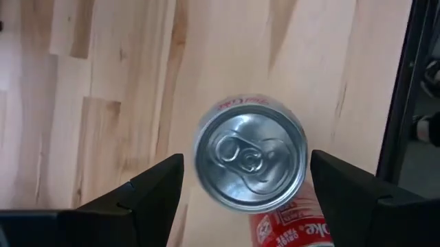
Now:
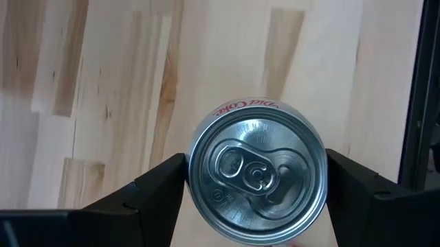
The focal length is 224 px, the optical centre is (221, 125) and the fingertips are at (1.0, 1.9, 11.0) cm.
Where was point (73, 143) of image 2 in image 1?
[91, 83]
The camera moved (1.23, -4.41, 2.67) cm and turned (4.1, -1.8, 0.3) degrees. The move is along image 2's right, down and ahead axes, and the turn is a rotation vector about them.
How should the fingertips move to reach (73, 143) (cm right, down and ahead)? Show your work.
In image 1: (91, 83)
Lens distortion: small
Corrected for the turn = (91, 83) rotated by (-4.1, 1.8, -0.3) degrees = (101, 101)
Shift in y = 101 - 143 = -42 px
Pixels from centre = 101 - 125 = -24 px
Depth = (focal length * move down - pixels from centre * move ahead) / shift = (224 * (-4.41) - (-24) * 2.67) / (-42) = (-987.84 - (-64.08)) / (-42) = -923.76 / (-42) = 22.0 cm
Right of the camera: about -14.7 cm
Down from the camera: about 1.8 cm
From the fingertips = (right, down, depth) - fingertips = (-14.7, 1.8, 22.0) - (1.0, 1.9, 11.0) = (-15.7, -0.1, 11.0) cm
Is that point where the fingertips would close? no
